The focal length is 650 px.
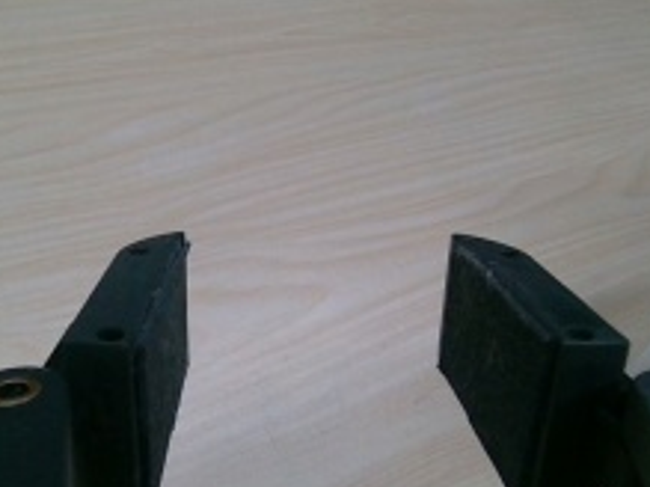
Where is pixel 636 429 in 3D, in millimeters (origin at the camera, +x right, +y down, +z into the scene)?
(35, 21, 74)

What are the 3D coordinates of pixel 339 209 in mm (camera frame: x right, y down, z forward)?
(6, -16, 307)

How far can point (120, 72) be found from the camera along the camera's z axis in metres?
0.342

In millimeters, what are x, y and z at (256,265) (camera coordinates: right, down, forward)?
(-29, 10, 269)

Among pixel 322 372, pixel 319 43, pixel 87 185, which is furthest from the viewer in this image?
pixel 319 43

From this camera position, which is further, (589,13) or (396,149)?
(589,13)

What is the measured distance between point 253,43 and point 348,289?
7.59 inches

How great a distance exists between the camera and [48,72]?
329mm

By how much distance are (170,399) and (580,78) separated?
0.435 meters

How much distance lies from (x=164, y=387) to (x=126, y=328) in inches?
0.56

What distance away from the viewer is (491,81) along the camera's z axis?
42.9 cm

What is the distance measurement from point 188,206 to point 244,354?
0.081m

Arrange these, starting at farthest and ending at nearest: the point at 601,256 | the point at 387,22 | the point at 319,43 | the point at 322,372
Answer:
1. the point at 387,22
2. the point at 319,43
3. the point at 601,256
4. the point at 322,372

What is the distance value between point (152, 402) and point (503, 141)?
33.3 cm

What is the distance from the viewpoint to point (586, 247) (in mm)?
330

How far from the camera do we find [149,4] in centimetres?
40.0

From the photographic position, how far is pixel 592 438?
0.082m

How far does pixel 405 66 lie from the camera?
41.6 cm

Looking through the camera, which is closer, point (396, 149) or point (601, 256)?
point (601, 256)

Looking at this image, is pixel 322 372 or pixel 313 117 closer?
pixel 322 372

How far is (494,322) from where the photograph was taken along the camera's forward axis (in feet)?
0.313

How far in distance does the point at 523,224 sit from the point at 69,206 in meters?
0.216

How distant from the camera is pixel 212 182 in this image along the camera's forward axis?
298 millimetres
